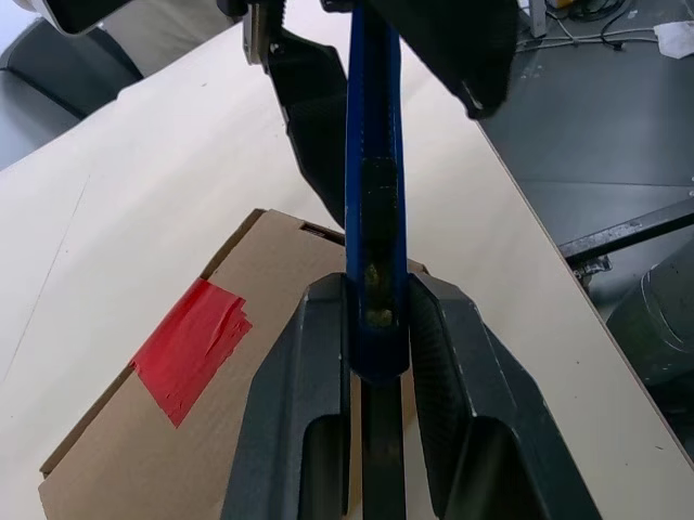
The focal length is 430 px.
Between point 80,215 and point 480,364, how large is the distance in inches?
23.45

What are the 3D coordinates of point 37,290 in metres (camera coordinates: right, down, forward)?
(-0.340, 0.031, 0.458)

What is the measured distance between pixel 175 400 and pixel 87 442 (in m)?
0.042

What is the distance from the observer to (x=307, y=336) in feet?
0.229

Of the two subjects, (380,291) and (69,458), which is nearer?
(380,291)

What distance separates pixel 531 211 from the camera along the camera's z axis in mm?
234

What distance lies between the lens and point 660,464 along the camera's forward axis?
0.470 ft

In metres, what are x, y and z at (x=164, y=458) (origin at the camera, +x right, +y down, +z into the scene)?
(-0.060, 0.065, 0.138)

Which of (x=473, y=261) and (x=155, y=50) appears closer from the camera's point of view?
(x=473, y=261)

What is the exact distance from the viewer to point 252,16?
0.457ft

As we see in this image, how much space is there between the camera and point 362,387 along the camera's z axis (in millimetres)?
94

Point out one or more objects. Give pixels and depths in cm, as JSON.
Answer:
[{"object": "blue cutter", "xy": [371, 163], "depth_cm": 10.5}]

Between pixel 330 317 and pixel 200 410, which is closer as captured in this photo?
pixel 330 317

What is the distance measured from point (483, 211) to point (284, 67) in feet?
0.475

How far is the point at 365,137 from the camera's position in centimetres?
10.8

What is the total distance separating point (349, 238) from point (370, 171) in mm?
18

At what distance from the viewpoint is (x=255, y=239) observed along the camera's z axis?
0.184 metres

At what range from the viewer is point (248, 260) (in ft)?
0.584
